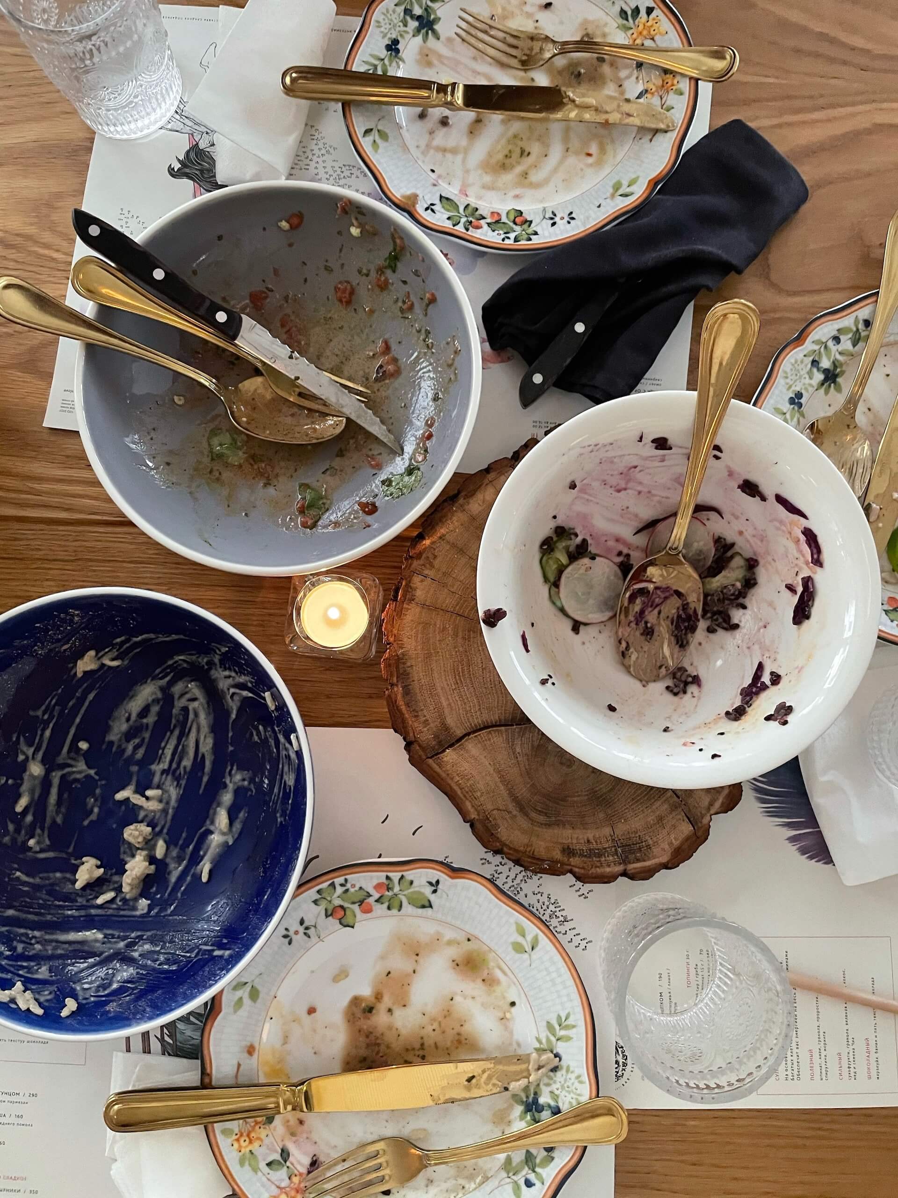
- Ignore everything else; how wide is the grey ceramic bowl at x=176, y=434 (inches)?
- 7.9 in or so.
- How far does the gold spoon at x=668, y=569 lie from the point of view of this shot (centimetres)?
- It's about 55.1 cm away.
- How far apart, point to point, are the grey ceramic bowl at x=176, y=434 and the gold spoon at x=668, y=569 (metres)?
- Looks like 0.267 m.
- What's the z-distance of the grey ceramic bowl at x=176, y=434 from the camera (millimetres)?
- Looks like 571 mm.
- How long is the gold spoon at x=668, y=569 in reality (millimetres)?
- It measures roughly 201 mm.
